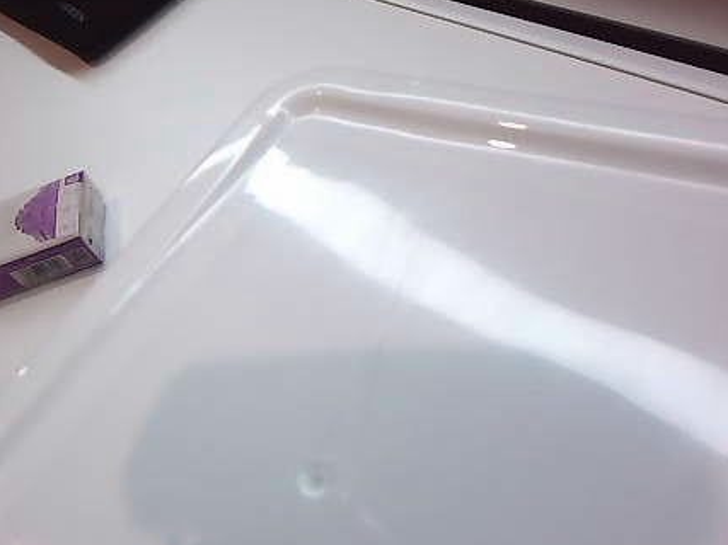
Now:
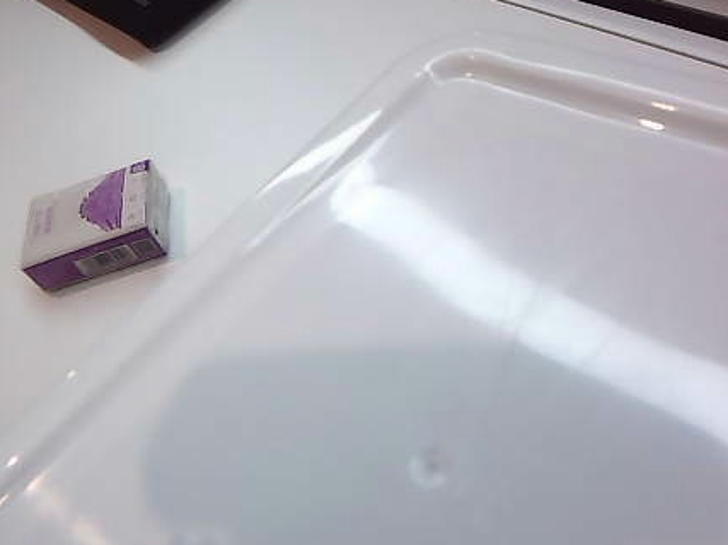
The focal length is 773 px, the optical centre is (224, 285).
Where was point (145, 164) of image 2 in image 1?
[79, 175]
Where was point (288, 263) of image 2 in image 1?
[217, 268]
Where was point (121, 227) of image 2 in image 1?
[55, 237]
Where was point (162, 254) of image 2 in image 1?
[98, 263]
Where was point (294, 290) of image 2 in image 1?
[221, 294]
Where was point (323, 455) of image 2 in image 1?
[245, 452]
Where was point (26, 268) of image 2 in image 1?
out of view
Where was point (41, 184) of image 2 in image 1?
out of view
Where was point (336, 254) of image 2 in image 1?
[262, 258]
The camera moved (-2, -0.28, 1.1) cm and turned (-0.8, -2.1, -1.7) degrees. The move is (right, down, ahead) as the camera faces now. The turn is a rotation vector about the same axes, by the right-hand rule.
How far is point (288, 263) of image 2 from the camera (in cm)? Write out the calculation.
In image 1: (217, 268)
Lens distortion: small
With the camera's turn undone = (217, 268) rotated by (0.8, 2.1, 1.7) degrees = (246, 257)
Parallax in x = 246 − 288 = -42 px
Pixels from centre = 246 − 224 = 22 px
Depth = (focal length × move right − pixels from centre × move ahead) ÷ parallax = (773 × (-2) − 22 × 1.1) ÷ (-42) = (-1546 − 24.2) ÷ (-42) = -1570.2 ÷ (-42) = 37.4 cm
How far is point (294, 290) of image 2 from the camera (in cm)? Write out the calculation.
In image 1: (221, 294)
Lens distortion: small
With the camera's turn undone = (221, 294) rotated by (0.8, 2.1, 1.7) degrees = (249, 284)
Parallax in x = 249 − 294 = -45 px
Pixels from centre = 249 − 224 = 25 px
Depth = (focal length × move right − pixels from centre × move ahead) ÷ parallax = (773 × (-2) − 25 × 1.1) ÷ (-45) = (-1546 − 27.5) ÷ (-45) = -1573.5 ÷ (-45) = 35.0 cm
